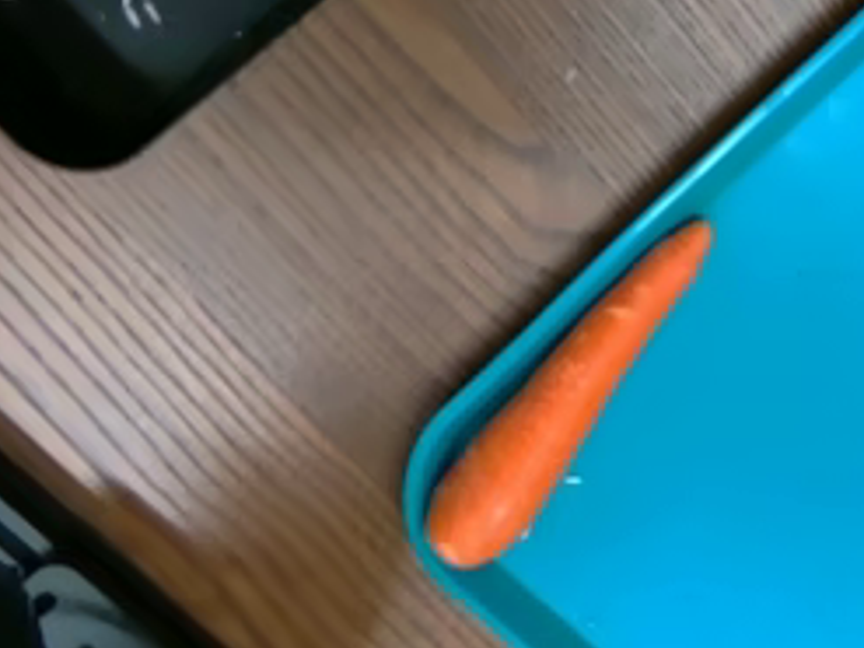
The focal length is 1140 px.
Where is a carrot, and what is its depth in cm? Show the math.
Pixel: (494, 488)
Endpoints: (443, 559), (695, 223)
Span in the image = √((695 − 443)² + (559 − 223)²) = 420 px
Physical span ≈ 13.4 cm
Depth = focal length × physical span / span in the image = 1140 × 13.4 / 420 = 36.4 cm
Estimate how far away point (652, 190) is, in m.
0.365
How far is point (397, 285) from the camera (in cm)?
36.7
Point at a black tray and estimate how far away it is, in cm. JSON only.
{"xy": [82, 75], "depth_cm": 34.2}
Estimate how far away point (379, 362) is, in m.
0.373
